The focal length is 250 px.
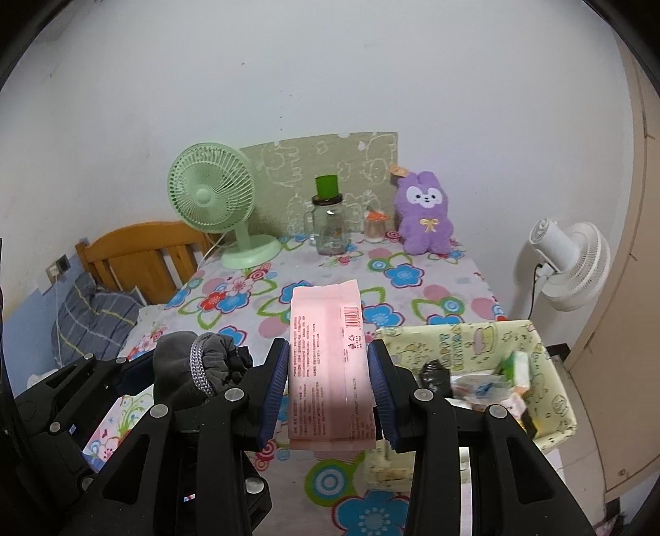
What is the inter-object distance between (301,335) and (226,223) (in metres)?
0.479

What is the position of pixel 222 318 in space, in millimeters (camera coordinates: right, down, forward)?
(-203, 68, 455)

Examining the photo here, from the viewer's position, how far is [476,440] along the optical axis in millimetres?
60

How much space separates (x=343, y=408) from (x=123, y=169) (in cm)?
105.1

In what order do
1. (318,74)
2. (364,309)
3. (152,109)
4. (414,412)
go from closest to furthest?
(414,412) → (364,309) → (318,74) → (152,109)

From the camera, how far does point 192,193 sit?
18.00 inches

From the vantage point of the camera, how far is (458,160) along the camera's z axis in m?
0.562

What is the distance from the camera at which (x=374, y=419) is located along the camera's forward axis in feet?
0.318

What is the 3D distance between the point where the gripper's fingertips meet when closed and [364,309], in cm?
31.4

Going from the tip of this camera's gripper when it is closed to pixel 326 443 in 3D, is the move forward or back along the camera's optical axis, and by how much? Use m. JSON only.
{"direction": "back", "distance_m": 0.037}

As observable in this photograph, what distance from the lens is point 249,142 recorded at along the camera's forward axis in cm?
60.2

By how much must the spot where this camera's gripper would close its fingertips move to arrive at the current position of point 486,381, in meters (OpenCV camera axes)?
(0.155, 0.061, 0.073)

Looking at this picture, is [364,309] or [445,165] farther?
[445,165]

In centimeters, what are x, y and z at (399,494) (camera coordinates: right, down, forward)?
(7.3, 21.5, 18.4)

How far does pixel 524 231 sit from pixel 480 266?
0.653 ft

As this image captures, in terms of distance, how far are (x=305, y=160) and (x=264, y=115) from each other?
0.574 feet

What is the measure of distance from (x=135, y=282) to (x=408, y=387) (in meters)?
1.199

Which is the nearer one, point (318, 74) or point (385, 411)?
point (385, 411)

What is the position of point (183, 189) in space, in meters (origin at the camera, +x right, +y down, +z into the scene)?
(-0.312, -0.202, 0.459)

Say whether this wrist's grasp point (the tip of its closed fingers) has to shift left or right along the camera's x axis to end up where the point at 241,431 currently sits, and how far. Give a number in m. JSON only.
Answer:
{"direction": "left", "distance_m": 0.027}

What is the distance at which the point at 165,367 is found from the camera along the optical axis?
10.7 cm

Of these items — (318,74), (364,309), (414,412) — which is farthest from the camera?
(318,74)

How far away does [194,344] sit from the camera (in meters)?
0.110

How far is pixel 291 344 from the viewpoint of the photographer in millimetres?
122

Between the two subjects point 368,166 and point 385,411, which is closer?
point 385,411

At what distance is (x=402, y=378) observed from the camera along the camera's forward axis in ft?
0.285

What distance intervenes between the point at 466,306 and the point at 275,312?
346mm
